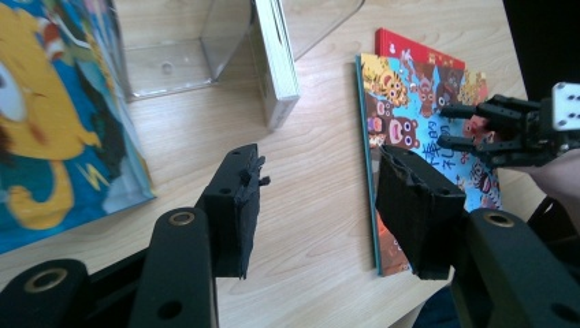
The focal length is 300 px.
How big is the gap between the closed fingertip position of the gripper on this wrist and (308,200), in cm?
22.0

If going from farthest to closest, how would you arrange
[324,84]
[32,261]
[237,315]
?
1. [324,84]
2. [237,315]
3. [32,261]

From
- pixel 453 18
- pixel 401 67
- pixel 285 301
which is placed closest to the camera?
pixel 285 301

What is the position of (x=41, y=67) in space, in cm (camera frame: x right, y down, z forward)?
(-13.1, -5.1, 15.6)

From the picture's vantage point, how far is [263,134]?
31.2 centimetres

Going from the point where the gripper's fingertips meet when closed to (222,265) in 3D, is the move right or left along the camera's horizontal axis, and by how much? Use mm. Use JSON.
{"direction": "left", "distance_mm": 29}

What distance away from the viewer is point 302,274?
31.7cm

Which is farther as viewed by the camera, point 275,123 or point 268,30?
point 275,123

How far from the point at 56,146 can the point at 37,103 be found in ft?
0.075

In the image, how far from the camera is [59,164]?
149 mm

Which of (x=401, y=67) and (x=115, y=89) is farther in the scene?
(x=401, y=67)

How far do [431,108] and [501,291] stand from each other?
39.6 cm

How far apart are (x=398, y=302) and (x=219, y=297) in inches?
9.05

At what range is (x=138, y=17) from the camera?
268 mm

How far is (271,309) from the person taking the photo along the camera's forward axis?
0.978 feet

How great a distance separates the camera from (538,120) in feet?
1.144

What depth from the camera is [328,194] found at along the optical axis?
0.341 m

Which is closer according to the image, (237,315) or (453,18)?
(237,315)

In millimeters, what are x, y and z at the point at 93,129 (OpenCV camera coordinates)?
(-123, -22, 185)

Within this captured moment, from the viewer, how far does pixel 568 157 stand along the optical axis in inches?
13.84

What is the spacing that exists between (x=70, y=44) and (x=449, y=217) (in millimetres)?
231

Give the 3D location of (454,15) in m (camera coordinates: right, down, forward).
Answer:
(0.270, -0.243, 0.483)

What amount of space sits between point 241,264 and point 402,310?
14.41 inches

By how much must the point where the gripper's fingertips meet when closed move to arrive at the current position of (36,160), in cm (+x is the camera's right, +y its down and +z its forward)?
(-12.8, -0.4, 2.5)

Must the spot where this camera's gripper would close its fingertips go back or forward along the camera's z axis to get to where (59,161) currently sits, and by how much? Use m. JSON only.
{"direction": "forward", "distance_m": 0.037}

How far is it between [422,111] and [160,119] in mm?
321

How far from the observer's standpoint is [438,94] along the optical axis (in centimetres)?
41.4
